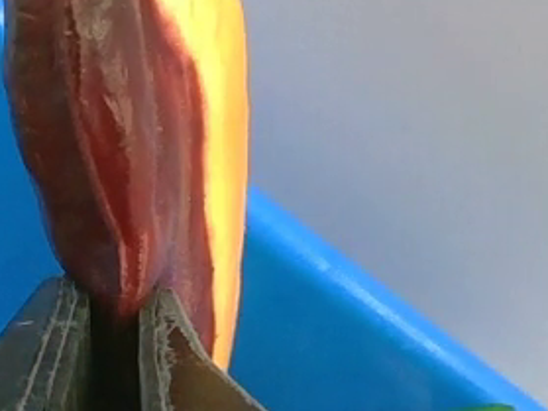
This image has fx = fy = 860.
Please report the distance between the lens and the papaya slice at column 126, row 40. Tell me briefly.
That's 111 millimeters.
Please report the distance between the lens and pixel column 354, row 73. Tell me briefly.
That's 309 millimeters.
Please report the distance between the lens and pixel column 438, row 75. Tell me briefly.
That's 306 millimeters.
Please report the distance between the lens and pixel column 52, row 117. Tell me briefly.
That's 109 millimeters.
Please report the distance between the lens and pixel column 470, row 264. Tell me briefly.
That's 370 millimeters.
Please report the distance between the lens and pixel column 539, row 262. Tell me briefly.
That's 366 millimeters.
